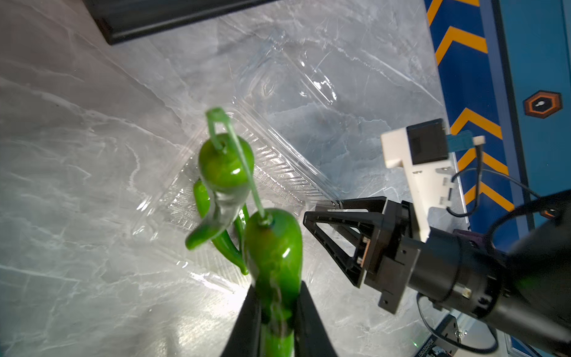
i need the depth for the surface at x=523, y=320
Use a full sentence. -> The distance from the camera to the surface at x=523, y=320 is 0.157 metres.
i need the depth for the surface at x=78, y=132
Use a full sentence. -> Relative to the camera, the surface at x=78, y=132 sits at a depth of 0.174 metres.
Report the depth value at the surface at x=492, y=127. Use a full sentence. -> The image puts the surface at x=492, y=127 at a depth of 0.448 metres.
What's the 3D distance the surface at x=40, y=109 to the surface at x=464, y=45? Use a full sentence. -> The Euclidean distance from the surface at x=40, y=109 to the surface at x=464, y=45 measures 0.670 metres.
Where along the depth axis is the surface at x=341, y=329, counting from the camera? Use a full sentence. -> The distance between the camera and the surface at x=341, y=329 comes out to 0.311 metres.
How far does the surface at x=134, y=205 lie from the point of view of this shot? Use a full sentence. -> The distance from the camera to the surface at x=134, y=205 is 0.193 metres.
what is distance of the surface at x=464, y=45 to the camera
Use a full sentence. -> The distance between the camera and the surface at x=464, y=45 comes out to 0.438 metres.
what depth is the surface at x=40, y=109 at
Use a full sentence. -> From where the picture was taken, the surface at x=40, y=109 is about 0.163 metres away.
